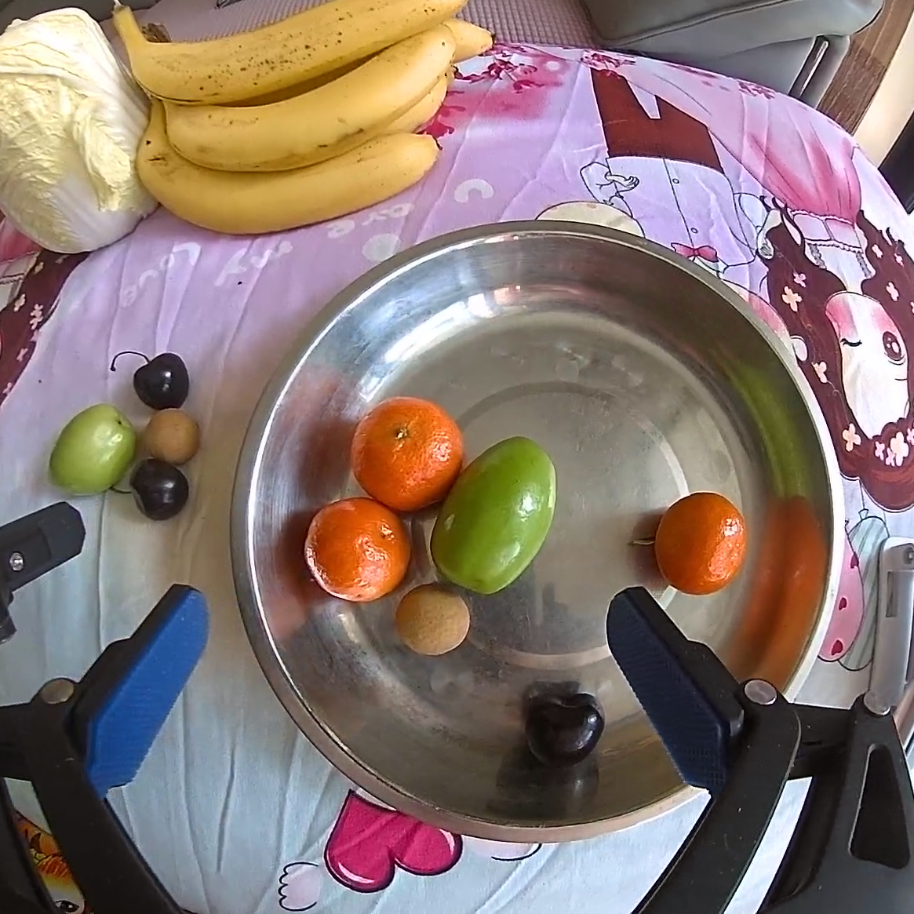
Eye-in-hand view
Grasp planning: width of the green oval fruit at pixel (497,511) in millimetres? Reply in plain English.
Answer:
In reality, the green oval fruit at pixel (497,511) is 36 mm wide.
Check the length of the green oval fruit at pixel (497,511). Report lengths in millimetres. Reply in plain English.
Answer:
Taking its longest dimension, the green oval fruit at pixel (497,511) measures about 55 mm.
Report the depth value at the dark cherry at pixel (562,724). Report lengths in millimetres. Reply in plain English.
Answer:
The range from the camera to the dark cherry at pixel (562,724) is 143 mm.
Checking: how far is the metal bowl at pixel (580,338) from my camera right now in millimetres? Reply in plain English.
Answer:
The z-distance from the camera to the metal bowl at pixel (580,338) is 198 mm.
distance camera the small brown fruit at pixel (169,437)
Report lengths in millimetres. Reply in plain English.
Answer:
The z-distance from the camera to the small brown fruit at pixel (169,437) is 199 mm.
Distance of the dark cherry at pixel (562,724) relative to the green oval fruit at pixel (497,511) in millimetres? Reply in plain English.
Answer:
From the green oval fruit at pixel (497,511) to the dark cherry at pixel (562,724) it is 81 mm.
